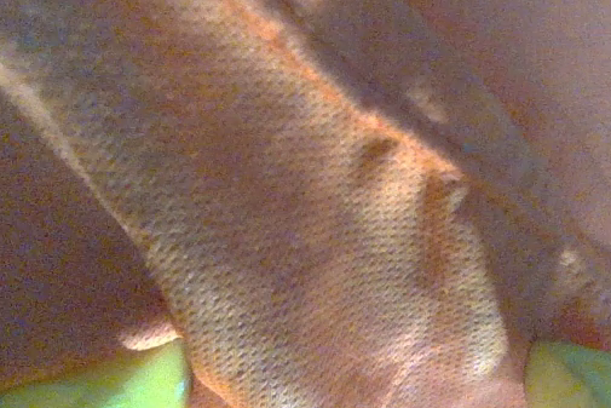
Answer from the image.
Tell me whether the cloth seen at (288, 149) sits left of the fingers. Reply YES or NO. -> YES
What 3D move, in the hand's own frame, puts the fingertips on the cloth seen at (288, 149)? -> left: 0.012 m / up: 0.041 m / forward: 0.011 m
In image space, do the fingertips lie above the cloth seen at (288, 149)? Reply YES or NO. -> NO
